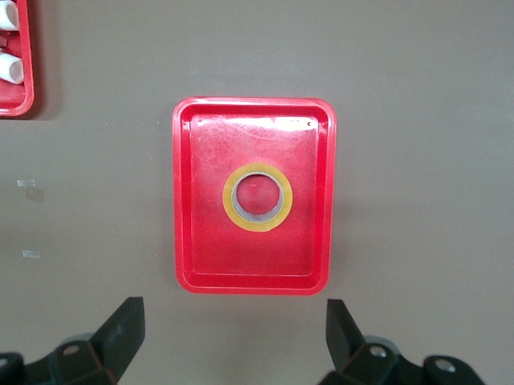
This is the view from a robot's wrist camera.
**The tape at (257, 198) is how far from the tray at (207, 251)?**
That's roughly 0.132 m.

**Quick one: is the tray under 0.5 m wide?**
yep

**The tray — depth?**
0.561 m from the camera.

